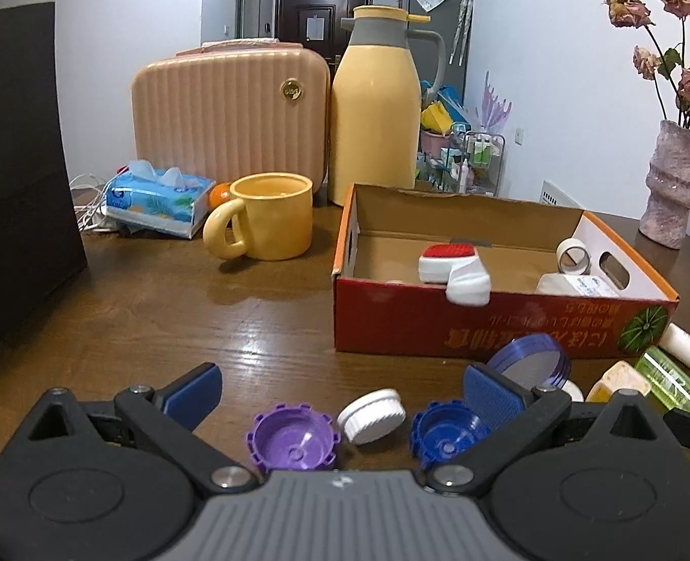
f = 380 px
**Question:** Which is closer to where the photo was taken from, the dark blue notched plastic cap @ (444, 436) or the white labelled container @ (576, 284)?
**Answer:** the dark blue notched plastic cap

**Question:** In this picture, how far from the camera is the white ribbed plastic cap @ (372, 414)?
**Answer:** 8.2 inches

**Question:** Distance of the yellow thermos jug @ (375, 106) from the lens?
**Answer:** 19.4 inches

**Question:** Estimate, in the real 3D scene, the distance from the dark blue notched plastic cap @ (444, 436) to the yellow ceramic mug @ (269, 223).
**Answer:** 11.0 inches

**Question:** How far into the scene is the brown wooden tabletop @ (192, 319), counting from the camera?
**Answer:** 13.0 inches

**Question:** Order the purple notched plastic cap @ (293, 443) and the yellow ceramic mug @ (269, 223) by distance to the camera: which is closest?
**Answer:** the purple notched plastic cap

